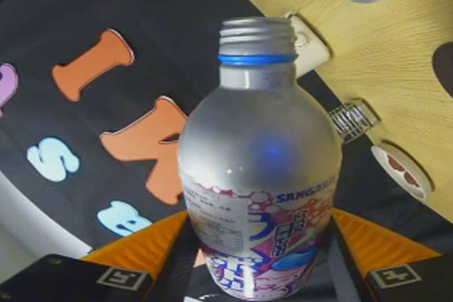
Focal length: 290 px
Operator: Compared to 39 mm, is the frosted silver metal bottle near (x=257, y=137) wider? (Y/N)
Robot: Y
Operator: Guess how far the frosted silver metal bottle near (x=257, y=137) is from the lens. A rough figure will do.
Robot: The z-distance from the camera to the frosted silver metal bottle near (x=257, y=137) is 92 mm.
